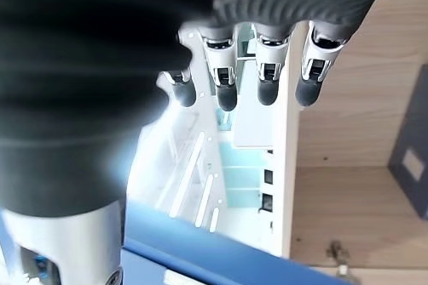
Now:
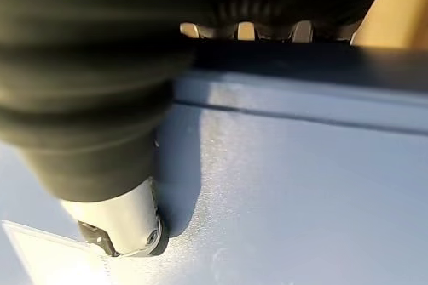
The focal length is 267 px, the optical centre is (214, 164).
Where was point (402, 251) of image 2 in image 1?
out of view
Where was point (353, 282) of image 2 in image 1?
out of view
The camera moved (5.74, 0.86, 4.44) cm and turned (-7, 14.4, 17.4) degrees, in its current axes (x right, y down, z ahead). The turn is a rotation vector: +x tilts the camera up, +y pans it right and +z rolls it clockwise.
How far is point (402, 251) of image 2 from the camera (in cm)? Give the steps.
Match in image 1: out of view, so can't triangulate
Depth by eye ~ 8.4 cm
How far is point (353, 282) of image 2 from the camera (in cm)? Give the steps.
Match in image 1: out of view, so can't triangulate
Depth by eye ~ 9.6 cm
